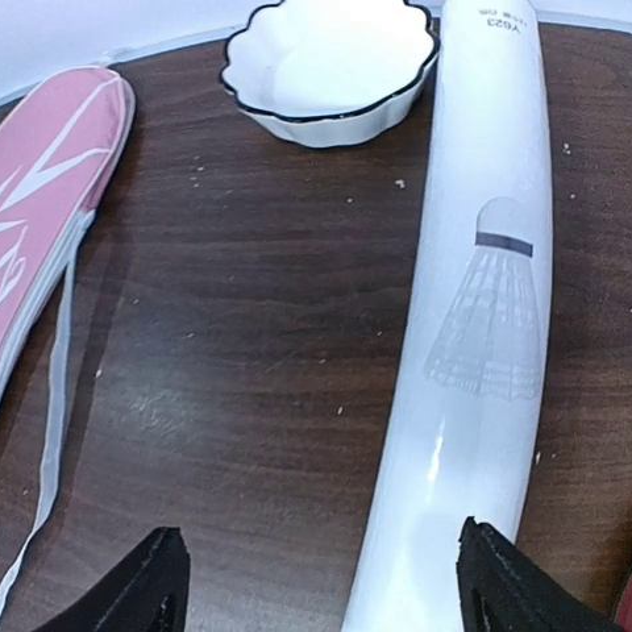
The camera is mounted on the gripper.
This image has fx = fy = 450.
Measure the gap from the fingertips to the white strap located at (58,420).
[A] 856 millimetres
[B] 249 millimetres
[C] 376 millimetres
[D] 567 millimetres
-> B
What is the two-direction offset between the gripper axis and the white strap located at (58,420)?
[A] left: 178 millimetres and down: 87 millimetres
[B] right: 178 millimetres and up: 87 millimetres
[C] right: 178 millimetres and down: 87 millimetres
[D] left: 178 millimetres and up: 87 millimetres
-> A
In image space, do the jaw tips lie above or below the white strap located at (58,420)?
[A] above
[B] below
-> B
